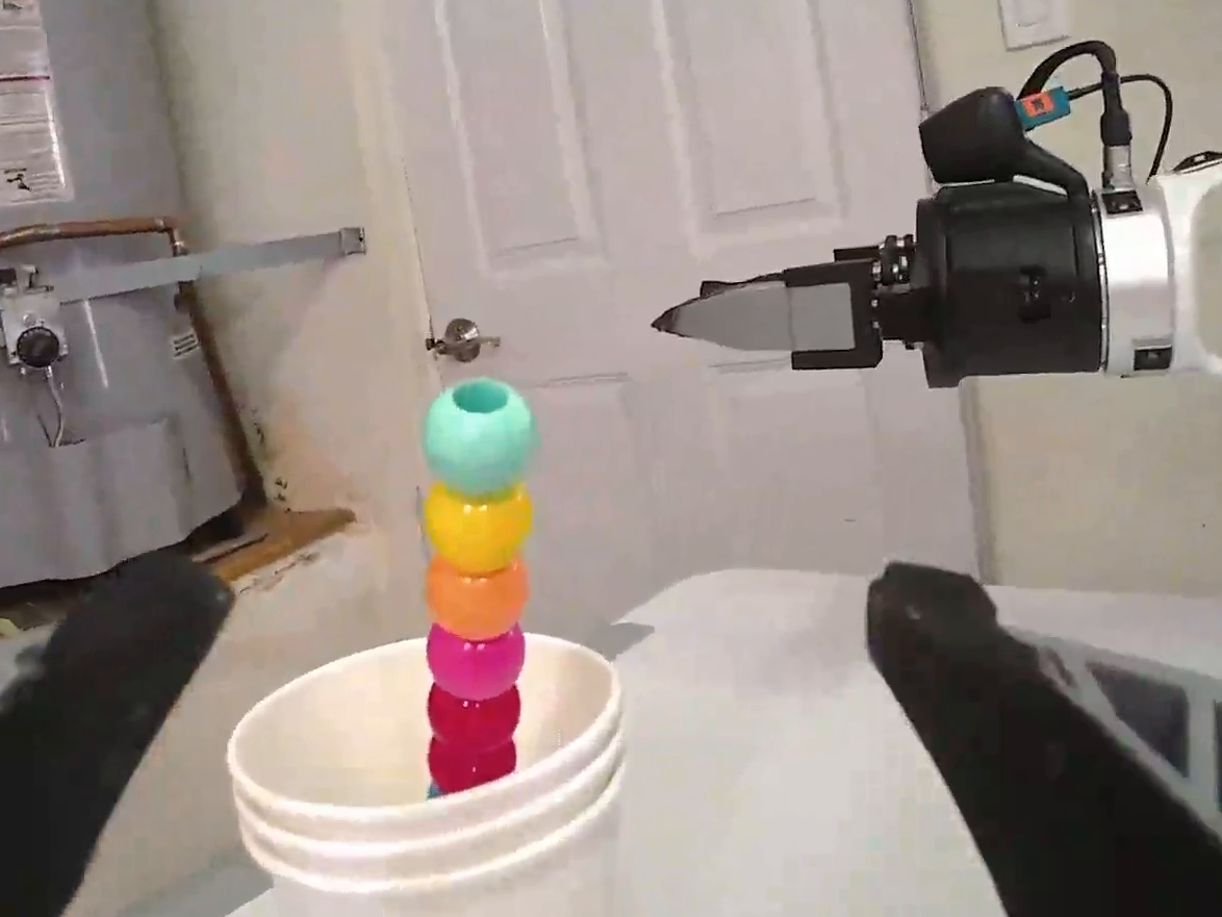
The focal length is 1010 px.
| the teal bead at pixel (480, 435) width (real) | 1.6 centimetres. |
